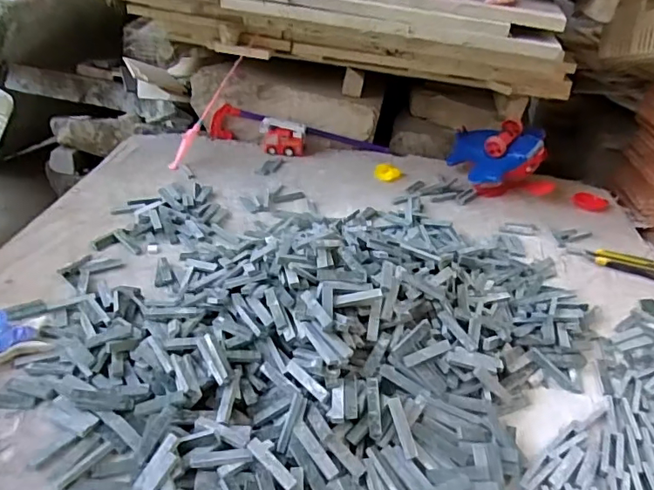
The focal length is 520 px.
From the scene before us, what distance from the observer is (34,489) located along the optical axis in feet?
1.655

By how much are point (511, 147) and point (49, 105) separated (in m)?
1.437

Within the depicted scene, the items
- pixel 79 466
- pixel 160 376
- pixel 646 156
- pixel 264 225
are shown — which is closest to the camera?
pixel 79 466

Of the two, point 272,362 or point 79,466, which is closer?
point 79,466

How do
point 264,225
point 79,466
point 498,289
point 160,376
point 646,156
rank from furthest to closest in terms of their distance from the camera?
point 646,156, point 264,225, point 498,289, point 160,376, point 79,466

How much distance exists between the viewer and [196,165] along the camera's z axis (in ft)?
3.441

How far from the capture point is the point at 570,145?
162.4cm

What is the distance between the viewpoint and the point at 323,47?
3.471 ft

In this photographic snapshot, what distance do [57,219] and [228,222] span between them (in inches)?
10.82

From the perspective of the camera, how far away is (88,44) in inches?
48.12

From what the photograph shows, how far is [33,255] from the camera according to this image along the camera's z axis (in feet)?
2.524

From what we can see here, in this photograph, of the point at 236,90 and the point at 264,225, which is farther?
the point at 236,90

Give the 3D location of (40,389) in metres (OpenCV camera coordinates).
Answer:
(-0.321, 0.162, 0.582)

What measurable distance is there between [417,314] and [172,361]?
0.997ft

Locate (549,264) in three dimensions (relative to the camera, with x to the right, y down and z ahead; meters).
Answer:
(0.369, 0.033, 0.860)

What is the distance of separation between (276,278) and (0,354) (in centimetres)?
33.2

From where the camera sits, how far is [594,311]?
75.3 cm

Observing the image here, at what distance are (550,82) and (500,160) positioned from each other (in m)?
0.179

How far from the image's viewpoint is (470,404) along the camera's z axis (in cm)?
59.6

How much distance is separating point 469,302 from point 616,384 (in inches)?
8.10

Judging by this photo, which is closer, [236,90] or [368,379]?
[368,379]

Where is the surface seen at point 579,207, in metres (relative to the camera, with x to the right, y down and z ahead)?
(0.492, -0.074, 1.011)

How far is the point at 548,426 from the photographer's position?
611 millimetres
